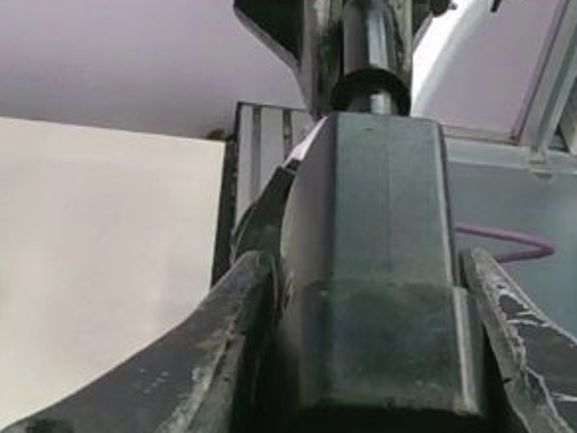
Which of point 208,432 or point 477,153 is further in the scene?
point 477,153

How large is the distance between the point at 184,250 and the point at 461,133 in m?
0.33

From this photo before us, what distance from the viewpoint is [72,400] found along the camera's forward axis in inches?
3.42

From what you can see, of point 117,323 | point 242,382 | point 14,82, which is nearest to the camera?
point 242,382

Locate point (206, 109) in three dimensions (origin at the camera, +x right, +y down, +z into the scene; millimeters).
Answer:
(-78, -106, 850)

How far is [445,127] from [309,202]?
2.506ft

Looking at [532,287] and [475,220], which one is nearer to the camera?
[532,287]

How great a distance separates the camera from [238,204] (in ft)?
2.38

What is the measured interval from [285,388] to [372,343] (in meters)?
0.01

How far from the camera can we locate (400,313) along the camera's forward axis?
94 mm

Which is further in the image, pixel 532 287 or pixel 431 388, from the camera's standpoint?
pixel 532 287

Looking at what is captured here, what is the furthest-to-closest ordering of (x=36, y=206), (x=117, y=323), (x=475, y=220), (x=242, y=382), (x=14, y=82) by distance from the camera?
(x=14, y=82) → (x=475, y=220) → (x=36, y=206) → (x=117, y=323) → (x=242, y=382)

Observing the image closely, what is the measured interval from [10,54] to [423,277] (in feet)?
2.53

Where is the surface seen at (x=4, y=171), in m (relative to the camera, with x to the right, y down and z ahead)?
(-0.230, -0.038, 0.726)

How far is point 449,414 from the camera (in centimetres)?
8.7

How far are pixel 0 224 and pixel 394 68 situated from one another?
0.57 metres

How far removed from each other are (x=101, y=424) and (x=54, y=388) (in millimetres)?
515

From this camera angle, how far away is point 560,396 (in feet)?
0.27

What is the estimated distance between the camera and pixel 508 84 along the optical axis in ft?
2.71

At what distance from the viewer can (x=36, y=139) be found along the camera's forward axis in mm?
766

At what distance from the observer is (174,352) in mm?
99

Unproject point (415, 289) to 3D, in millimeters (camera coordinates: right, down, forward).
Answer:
(15, 8, 97)

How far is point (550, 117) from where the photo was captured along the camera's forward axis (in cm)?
83.7
